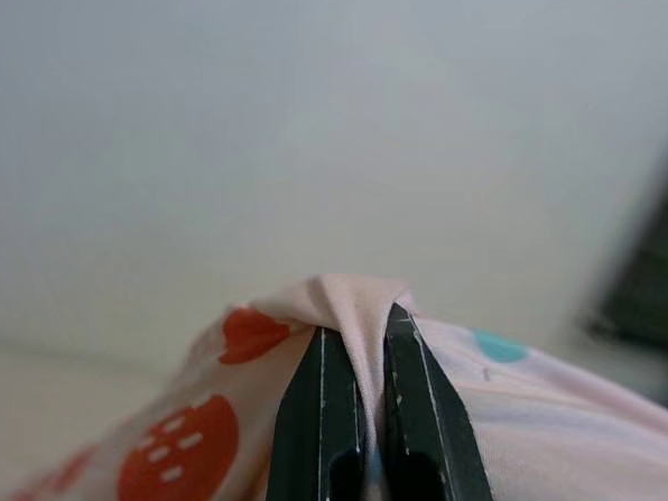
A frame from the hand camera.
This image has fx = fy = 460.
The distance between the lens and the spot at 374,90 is 75.7 cm.
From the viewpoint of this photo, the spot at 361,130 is 77.2 cm away.
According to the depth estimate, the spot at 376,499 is 6.8 cm from the camera.
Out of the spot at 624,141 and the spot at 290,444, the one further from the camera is the spot at 624,141.
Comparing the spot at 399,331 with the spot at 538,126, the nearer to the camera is the spot at 399,331.
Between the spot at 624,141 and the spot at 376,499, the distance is 98.9 cm.
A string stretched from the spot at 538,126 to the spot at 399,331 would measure 83.9 cm.
